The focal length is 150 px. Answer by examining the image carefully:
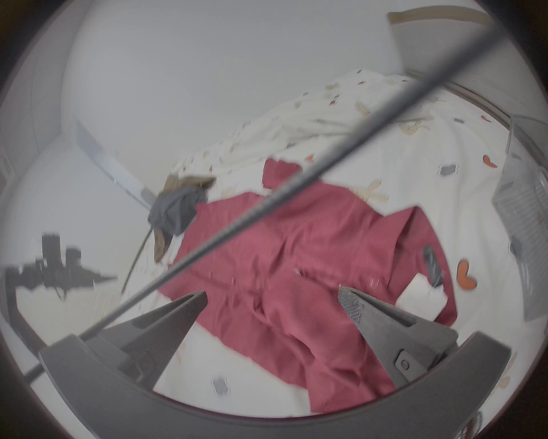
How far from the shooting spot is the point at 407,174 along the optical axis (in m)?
0.210

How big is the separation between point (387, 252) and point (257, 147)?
1.893 feet

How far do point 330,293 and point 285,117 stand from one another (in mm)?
568

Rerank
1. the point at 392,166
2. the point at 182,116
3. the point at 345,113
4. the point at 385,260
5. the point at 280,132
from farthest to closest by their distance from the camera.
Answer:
1. the point at 182,116
2. the point at 280,132
3. the point at 345,113
4. the point at 392,166
5. the point at 385,260

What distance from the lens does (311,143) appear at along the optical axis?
44.4 centimetres

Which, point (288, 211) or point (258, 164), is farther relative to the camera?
point (258, 164)

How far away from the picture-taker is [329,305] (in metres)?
0.171

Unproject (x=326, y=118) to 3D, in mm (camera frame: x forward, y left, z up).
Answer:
(387, -162, 311)

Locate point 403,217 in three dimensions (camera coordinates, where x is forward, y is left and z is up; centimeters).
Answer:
(15.1, -16.6, 0.4)

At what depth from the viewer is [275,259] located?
244 millimetres

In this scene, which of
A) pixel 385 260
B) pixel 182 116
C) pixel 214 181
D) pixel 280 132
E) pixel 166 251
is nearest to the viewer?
pixel 385 260

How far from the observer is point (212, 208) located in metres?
0.493

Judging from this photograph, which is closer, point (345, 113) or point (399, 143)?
point (399, 143)

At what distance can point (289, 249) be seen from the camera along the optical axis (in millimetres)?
239

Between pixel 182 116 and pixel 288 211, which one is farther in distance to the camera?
pixel 182 116

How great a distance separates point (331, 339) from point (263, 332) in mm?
96

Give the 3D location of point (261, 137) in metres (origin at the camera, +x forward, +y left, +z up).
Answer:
(0.546, 0.047, 0.327)

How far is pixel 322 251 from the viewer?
0.686 ft

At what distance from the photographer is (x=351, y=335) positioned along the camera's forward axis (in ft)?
0.450

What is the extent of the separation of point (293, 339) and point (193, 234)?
1.535 feet

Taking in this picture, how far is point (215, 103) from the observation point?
82.7 centimetres

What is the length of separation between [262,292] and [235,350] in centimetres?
10.8

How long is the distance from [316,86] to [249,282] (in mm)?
1034
